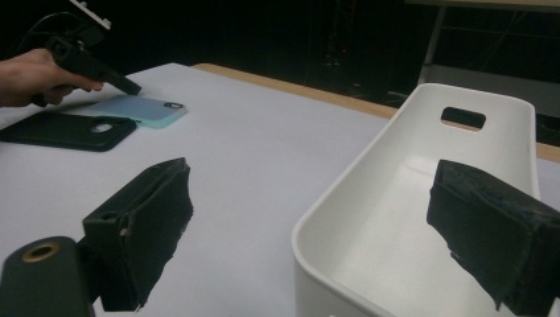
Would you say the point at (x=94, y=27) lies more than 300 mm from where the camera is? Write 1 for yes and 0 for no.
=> 1
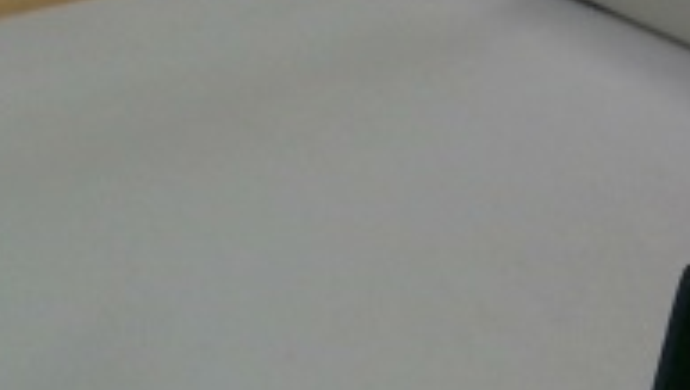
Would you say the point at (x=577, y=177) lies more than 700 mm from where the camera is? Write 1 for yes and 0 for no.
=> 0
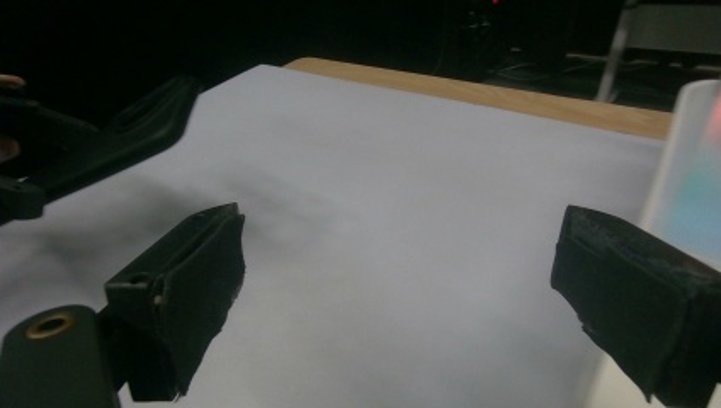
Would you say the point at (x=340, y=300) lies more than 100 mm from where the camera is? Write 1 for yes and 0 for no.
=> 1
